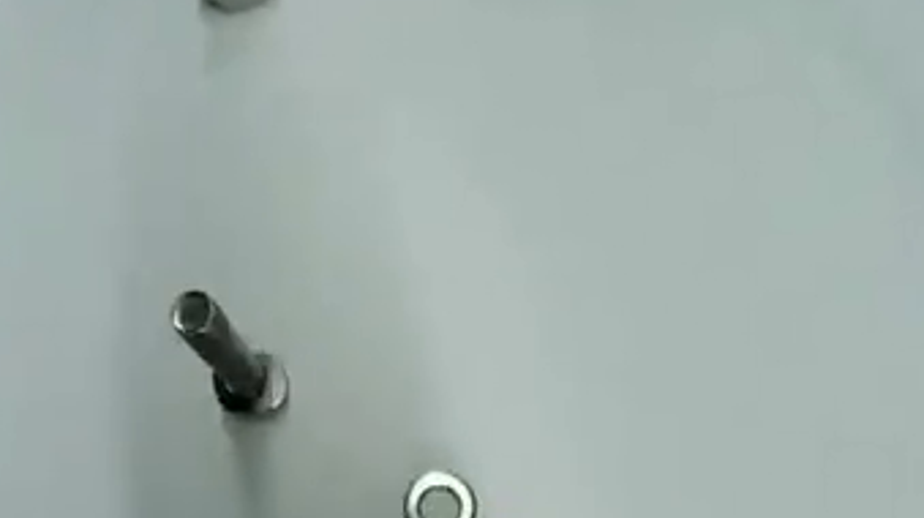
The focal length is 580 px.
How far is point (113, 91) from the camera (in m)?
0.20
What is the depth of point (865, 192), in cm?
20.2
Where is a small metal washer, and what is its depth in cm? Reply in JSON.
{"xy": [434, 481], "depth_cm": 15.4}
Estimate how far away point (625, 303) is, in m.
0.18
